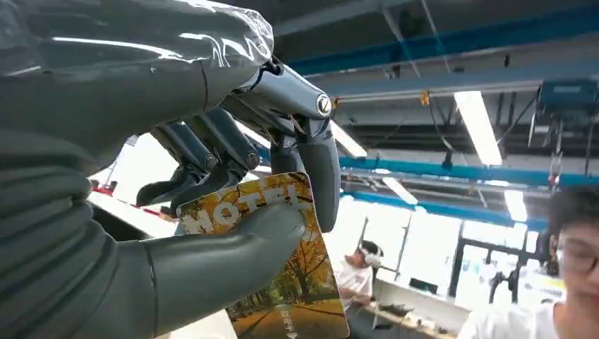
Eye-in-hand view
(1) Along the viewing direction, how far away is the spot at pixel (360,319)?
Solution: Close to 2.361 m.
